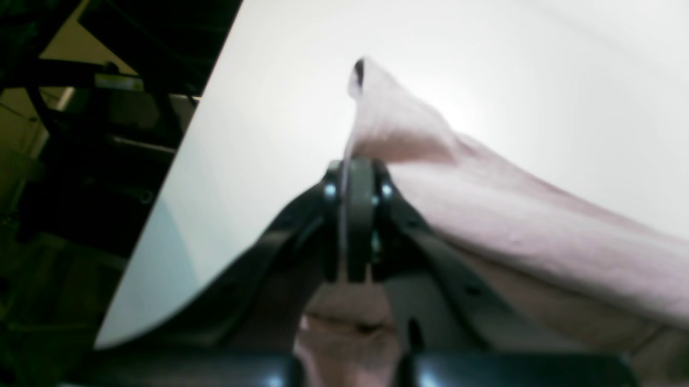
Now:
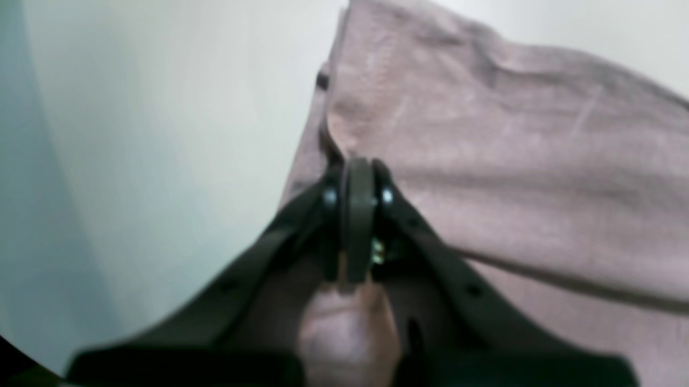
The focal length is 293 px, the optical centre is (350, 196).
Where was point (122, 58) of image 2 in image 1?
hidden
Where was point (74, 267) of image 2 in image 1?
out of view
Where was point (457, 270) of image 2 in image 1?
on the gripper
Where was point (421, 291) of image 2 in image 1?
on the gripper
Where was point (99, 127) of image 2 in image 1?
hidden
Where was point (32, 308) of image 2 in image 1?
out of view
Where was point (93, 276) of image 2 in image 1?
out of view
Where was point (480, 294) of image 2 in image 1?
on the gripper
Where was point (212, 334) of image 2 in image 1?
on the gripper
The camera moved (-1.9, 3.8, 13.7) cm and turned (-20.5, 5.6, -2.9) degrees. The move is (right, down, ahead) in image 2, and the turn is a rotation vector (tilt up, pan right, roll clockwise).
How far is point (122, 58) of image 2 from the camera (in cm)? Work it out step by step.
In image 1: hidden, so can't triangulate
Depth ≈ 12.2 cm
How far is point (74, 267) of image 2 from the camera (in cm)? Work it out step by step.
In image 1: out of view, so can't triangulate
Depth ≈ 12.5 cm
